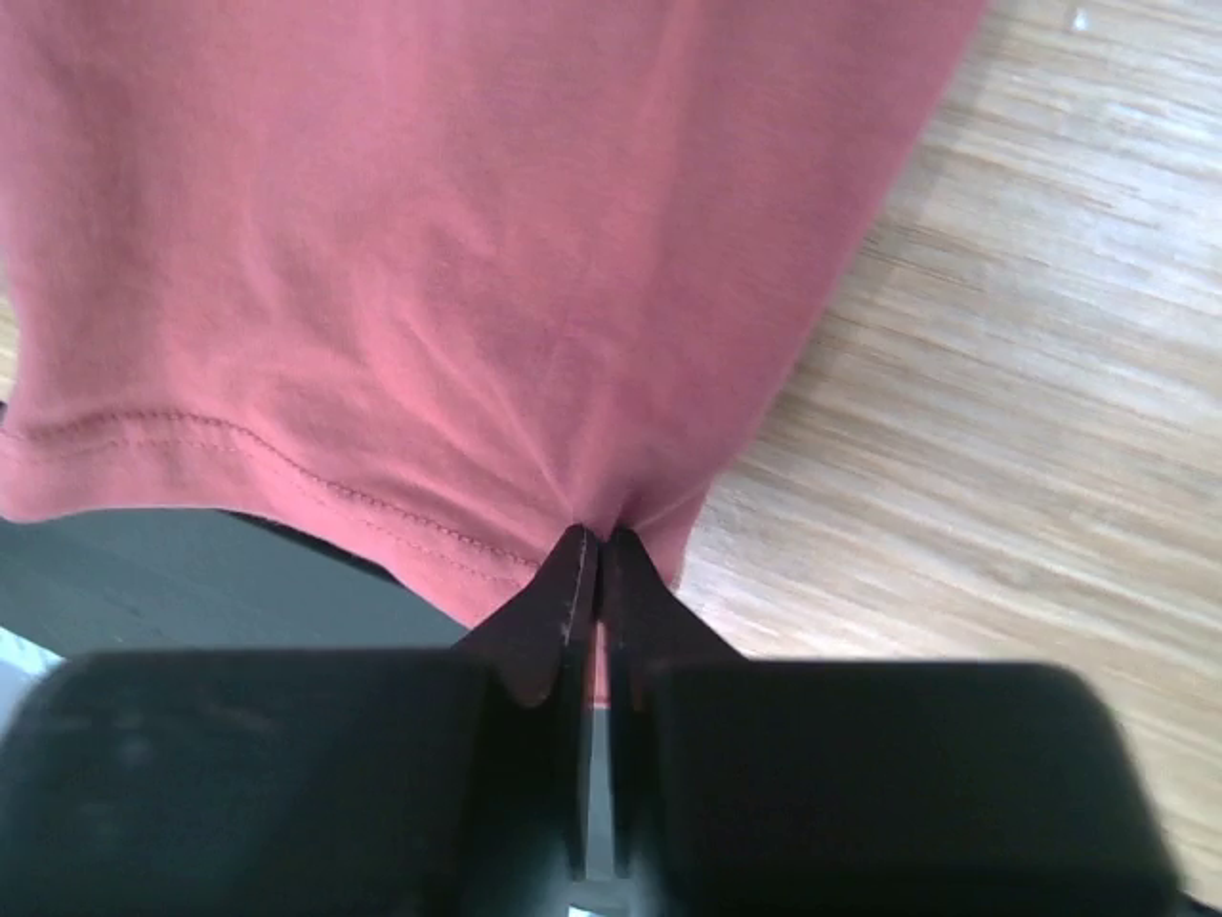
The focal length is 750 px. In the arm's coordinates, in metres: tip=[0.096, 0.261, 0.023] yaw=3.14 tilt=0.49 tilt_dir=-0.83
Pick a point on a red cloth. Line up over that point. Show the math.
Red cloth: pixel (430, 285)
Going straight down, the gripper lands at: (617, 521)
Offset right in the picture ≈ -0.033 m
Offset up in the picture ≈ 0.049 m
Picture right, in the arm's axes = (cos(yaw), sin(yaw)) = (cos(3.14), sin(3.14)) = (-1.000, 0.002)
Picture up, in the arm's axes = (-sin(yaw), cos(yaw)) = (-0.002, -1.000)
Move = offset right × picture right + offset up × picture up = -0.033 × (-1.000, 0.002) + 0.049 × (-0.002, -1.000) = (0.033, -0.049) m
Goal = tip + move = (0.096, 0.261) + (0.033, -0.049) = (0.129, 0.212) m
Length of the move = √(0.033² + (-0.049)²) = 0.059 m
Lined up already (within 0.02 m)? 0.059 ≥ 0.02, so no
